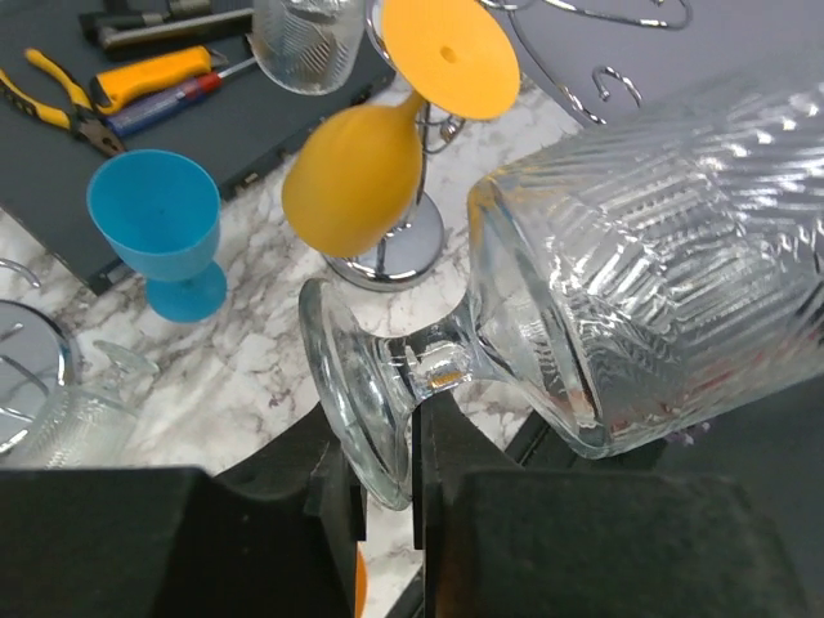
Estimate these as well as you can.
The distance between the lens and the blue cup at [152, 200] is 40 cm.
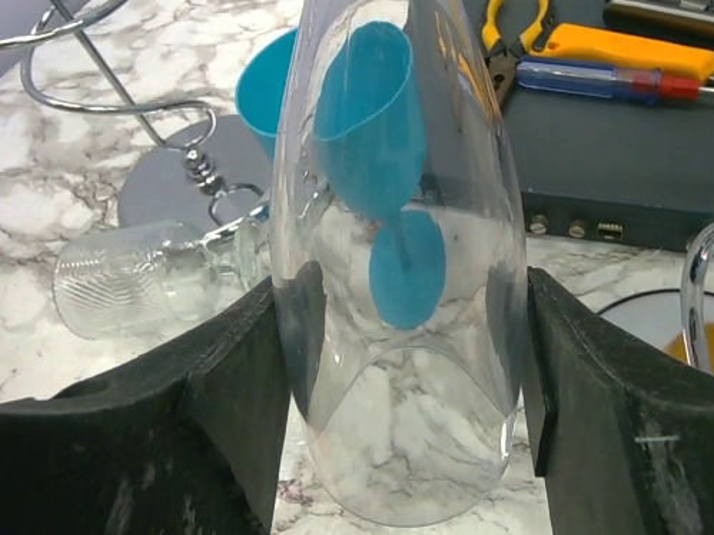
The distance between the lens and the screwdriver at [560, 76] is 38 cm.
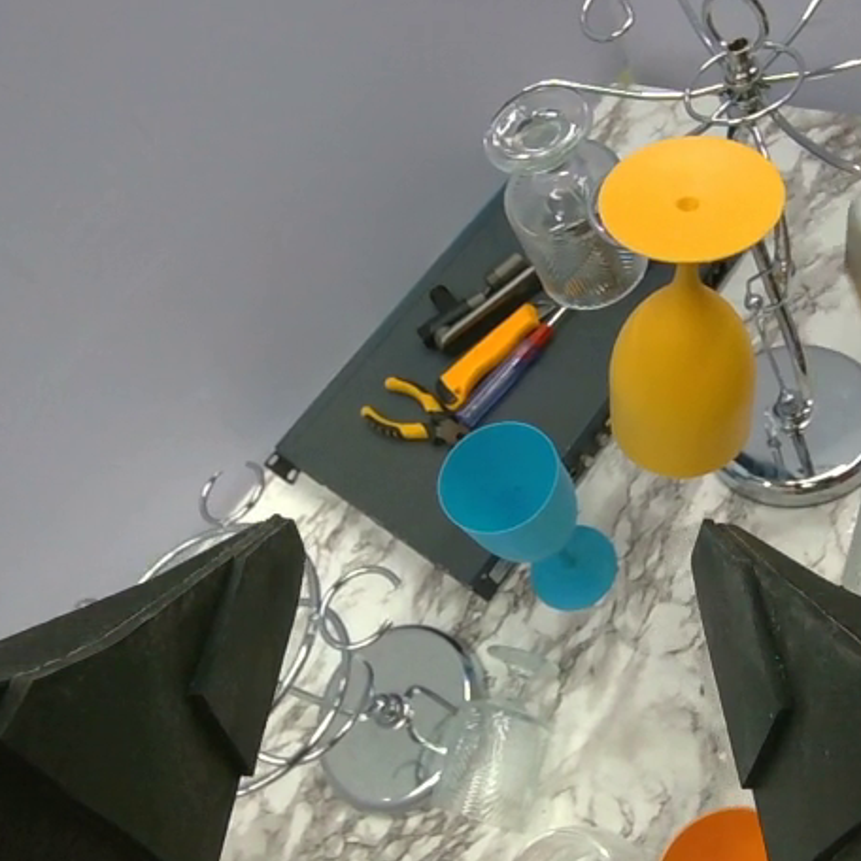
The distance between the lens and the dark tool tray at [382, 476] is 68 cm.
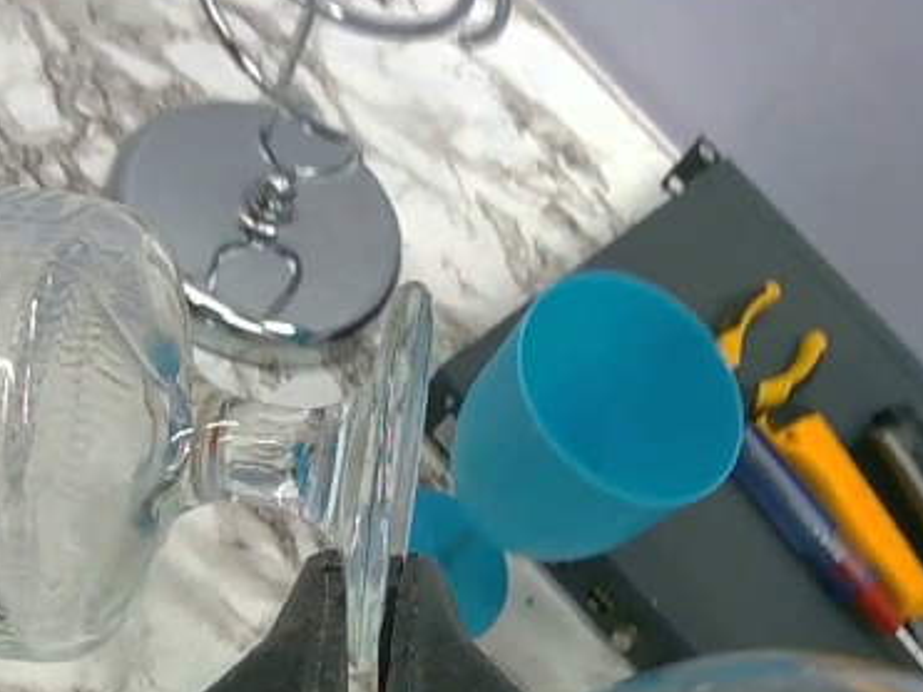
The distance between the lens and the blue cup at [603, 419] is 36 cm.
